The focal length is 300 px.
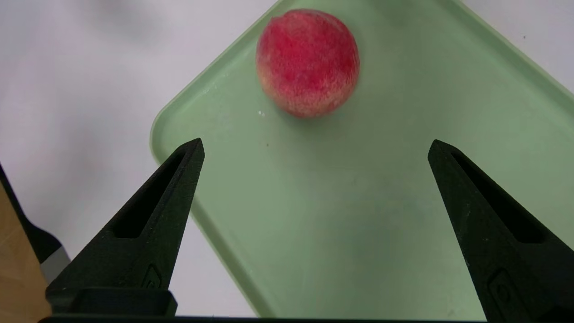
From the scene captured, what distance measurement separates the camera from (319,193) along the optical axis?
9.21 inches

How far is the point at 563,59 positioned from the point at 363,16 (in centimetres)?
14.4

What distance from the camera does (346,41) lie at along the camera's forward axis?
0.606 ft

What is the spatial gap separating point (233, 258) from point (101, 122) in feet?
0.65

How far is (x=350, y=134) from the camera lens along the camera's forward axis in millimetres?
233

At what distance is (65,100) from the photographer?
317mm

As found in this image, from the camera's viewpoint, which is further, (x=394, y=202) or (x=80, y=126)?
(x=80, y=126)

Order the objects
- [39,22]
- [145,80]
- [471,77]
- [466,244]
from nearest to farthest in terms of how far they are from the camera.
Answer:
[466,244]
[471,77]
[145,80]
[39,22]

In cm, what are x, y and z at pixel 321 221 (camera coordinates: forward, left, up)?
(23.1, -2.7, -4.7)

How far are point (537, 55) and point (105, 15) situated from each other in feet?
1.31

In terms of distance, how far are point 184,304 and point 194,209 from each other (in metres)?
0.08

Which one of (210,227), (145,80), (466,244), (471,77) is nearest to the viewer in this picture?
(466,244)

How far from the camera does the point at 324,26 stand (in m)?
0.18

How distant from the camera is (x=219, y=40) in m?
0.28

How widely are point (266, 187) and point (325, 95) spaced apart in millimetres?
94

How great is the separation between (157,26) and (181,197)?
10.49 inches

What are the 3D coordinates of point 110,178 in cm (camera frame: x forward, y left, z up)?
(28.9, 17.3, -1.7)

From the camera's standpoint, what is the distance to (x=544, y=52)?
0.21m

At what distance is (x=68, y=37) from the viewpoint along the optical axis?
0.33 metres

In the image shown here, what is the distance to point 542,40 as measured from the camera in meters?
0.21

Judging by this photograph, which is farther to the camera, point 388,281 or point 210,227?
point 210,227

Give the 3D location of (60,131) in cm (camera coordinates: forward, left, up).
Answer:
(31.4, 24.2, 3.2)

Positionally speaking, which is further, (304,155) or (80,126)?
(80,126)
